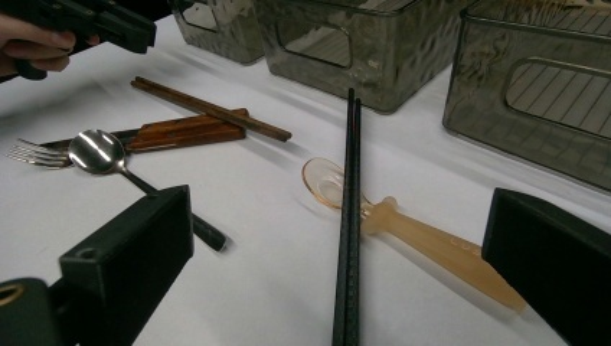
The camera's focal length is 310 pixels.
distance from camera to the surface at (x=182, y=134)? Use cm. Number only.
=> 25.6
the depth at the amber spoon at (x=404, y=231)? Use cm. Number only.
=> 16.0
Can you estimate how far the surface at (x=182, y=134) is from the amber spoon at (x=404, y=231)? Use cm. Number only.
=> 18.9
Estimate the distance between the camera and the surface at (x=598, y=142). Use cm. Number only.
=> 15.6
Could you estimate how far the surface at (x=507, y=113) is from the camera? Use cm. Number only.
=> 17.9
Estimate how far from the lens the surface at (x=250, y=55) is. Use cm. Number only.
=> 33.9
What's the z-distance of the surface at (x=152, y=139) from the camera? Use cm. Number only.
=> 25.9
